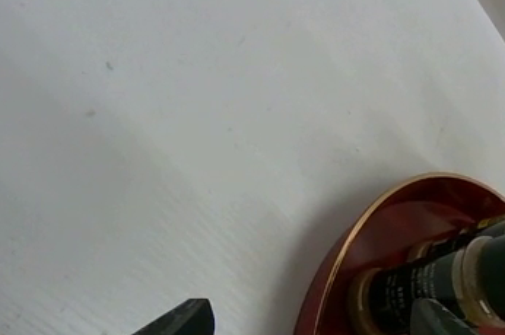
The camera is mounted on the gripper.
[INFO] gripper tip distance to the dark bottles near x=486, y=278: 10.7cm
